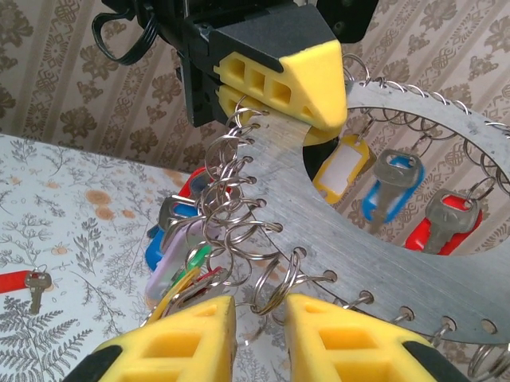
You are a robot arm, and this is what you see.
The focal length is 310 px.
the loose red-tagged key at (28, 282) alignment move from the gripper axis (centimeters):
25 to the left, then 16 down
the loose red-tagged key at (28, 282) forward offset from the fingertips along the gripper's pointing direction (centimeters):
19
